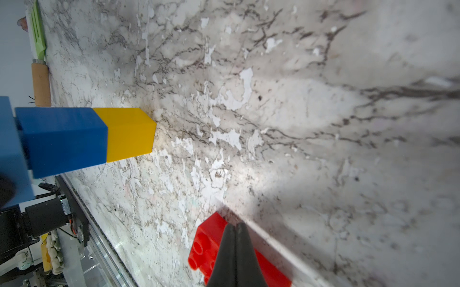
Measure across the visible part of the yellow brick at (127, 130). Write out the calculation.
Physical size ≈ 4.2 cm
Edge pixels: (122, 108), (133, 156)
Apparent size = sqrt((133 - 122)^2 + (156 - 108)^2) = 49 px
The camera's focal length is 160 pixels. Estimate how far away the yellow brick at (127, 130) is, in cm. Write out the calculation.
Depth = focal length * physical size / apparent size = 160 * 4.2 / 49 = 13.7 cm
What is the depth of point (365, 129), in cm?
6.8
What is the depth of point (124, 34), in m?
0.159
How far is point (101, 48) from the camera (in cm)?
19.1
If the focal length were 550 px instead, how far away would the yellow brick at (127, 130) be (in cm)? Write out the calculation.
Depth = focal length * physical size / apparent size = 550 * 4.2 / 49 = 47.1 cm
